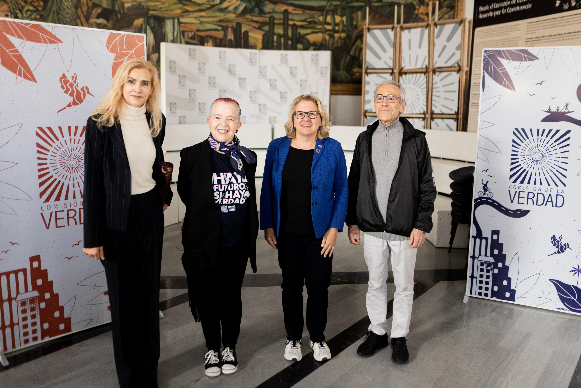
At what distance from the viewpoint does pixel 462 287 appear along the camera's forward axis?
4.19 meters

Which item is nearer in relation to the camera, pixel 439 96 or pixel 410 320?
pixel 410 320

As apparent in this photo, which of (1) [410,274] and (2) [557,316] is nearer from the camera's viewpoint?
(1) [410,274]

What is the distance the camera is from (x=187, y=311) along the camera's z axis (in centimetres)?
359

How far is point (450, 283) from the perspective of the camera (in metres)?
4.29

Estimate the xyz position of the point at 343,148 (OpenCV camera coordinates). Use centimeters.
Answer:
(100, -85, 798)

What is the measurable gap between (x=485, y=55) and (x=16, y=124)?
11.9 feet

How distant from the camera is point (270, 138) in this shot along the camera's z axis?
25.0 feet

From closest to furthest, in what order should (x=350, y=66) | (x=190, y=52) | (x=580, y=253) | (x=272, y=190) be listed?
(x=272, y=190) → (x=580, y=253) → (x=190, y=52) → (x=350, y=66)

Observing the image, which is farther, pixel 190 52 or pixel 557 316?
pixel 190 52

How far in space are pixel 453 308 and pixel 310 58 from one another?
549cm

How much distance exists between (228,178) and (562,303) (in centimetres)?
308

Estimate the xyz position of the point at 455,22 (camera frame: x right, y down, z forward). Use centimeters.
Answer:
(269, -279, 694)

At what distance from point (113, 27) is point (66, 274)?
5.04 metres

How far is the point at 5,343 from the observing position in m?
2.89

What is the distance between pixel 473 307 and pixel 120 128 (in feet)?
10.5

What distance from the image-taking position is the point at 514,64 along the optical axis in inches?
138

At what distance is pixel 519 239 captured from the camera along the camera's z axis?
367 centimetres

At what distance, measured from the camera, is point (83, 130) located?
10.0 feet

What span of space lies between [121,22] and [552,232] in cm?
669

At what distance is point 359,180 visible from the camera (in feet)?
9.50

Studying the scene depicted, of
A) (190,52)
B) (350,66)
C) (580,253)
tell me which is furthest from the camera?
(350,66)

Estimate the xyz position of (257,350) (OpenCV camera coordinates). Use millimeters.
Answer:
(-232, 1086, 2951)
